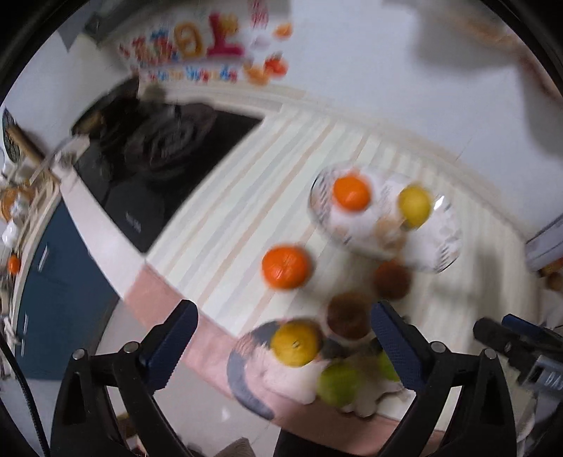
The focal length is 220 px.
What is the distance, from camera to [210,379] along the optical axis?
25.2 centimetres

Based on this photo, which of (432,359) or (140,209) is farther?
(140,209)

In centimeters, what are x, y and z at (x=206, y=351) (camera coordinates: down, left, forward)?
(16.3, 11.2, 26.9)

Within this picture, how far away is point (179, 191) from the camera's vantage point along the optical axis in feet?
1.25

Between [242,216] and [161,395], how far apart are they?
48.20 inches

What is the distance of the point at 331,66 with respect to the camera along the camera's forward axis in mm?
319

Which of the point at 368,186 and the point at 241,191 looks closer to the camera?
the point at 368,186

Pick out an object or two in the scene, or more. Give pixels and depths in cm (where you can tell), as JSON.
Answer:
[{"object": "wall poster", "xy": [197, 46]}, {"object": "black stove", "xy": [158, 151], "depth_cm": 40.6}]

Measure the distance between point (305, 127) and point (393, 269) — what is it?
1.144 ft

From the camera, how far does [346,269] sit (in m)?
0.30

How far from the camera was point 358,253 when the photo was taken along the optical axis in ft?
1.03

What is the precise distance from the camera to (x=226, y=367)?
25.9 cm

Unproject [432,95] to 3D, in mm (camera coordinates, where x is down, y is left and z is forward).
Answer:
(-255, -267, 250)

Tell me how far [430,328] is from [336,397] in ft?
0.59

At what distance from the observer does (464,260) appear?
29.1 centimetres

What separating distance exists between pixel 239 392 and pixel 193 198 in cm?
33.7

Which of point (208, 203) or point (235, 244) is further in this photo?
point (208, 203)

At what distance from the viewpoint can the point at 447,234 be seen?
0.977 ft
